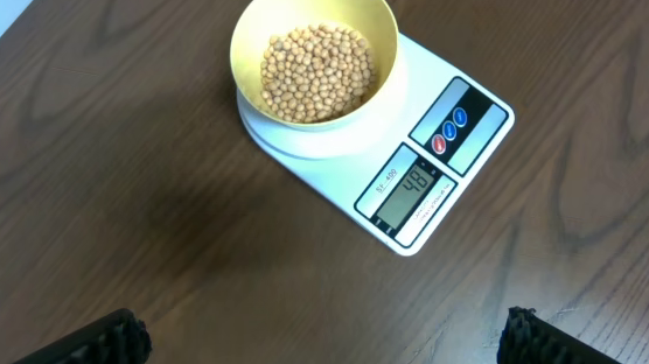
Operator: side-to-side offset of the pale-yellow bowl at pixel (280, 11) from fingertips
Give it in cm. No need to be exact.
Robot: About 3 cm left.
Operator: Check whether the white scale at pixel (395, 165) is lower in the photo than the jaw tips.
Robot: No.
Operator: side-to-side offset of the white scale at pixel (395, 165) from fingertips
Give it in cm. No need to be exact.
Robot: About 6 cm right.
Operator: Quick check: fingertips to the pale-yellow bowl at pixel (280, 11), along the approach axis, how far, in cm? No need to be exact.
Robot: Something like 25 cm.
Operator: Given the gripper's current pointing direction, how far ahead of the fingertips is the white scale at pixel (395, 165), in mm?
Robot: Something like 215 mm.
